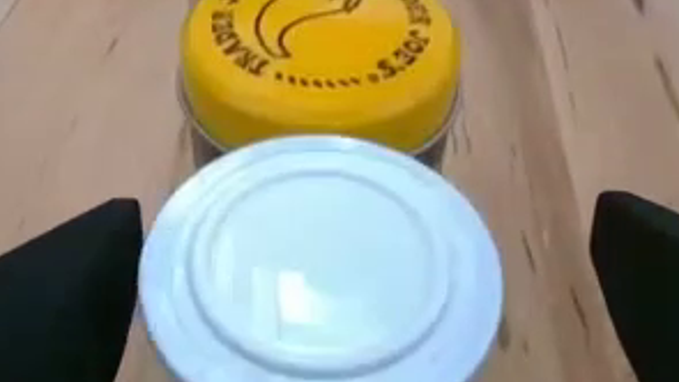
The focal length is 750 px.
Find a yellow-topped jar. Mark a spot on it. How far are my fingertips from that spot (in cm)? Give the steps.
Where the fingertips would meet: at (379, 230), depth ≈ 11.0 cm
Yellow-topped jar: at (321, 49), depth ≈ 12.4 cm
Ahead = object depth - fingertip depth = 12.4 - 11.0 = 1.4 cm
Right of the fingertips ≈ -0.8 cm
Down from the fingertips ≈ -2.7 cm
Distance = √(ahead² + right² + down²) = √(1.4² + (-0.8)² + (-2.7)²) = 3.1 cm
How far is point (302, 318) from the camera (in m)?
0.089
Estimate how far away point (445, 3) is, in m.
0.344
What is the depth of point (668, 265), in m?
0.086
